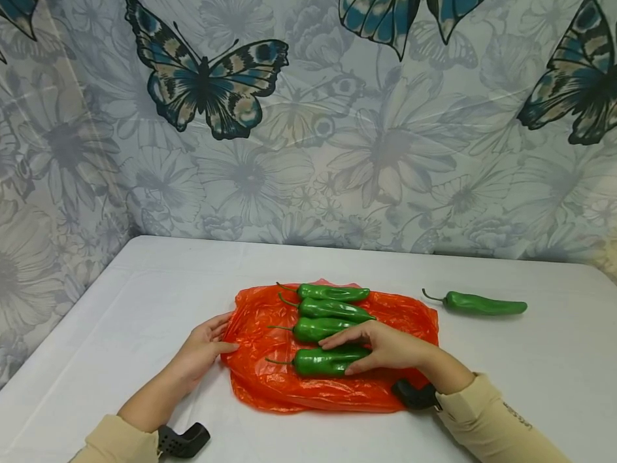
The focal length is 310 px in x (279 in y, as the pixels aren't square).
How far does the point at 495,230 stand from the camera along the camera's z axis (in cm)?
67.7

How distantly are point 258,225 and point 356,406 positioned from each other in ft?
1.360

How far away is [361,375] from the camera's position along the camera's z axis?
446 mm

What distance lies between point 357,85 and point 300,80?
9.0 cm

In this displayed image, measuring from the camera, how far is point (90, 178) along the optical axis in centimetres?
56.5

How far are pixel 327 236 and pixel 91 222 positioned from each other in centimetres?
48.6

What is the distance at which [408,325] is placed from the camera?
1.642ft

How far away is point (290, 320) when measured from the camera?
1.668 ft

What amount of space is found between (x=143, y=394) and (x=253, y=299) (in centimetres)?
21.3

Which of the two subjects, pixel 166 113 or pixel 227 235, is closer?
pixel 166 113

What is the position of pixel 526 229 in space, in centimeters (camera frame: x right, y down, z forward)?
(43.4, -0.4, 64.5)

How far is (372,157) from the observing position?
1.771ft

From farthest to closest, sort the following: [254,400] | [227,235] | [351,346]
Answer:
[227,235]
[351,346]
[254,400]

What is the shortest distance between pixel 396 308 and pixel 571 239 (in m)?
0.442

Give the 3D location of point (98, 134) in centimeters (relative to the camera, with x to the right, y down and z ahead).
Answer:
(-39.4, -20.2, 54.9)

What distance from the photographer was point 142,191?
2.016ft

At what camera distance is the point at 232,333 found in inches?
18.45

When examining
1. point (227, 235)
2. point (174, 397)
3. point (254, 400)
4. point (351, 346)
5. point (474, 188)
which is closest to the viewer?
point (174, 397)

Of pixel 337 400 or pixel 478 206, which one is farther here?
pixel 478 206

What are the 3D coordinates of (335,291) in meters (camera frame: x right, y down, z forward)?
(0.046, 0.118, 0.543)

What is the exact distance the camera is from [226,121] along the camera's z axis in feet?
1.647

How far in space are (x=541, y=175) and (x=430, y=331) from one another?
38.0 cm

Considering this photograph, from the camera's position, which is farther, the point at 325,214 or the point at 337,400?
the point at 325,214
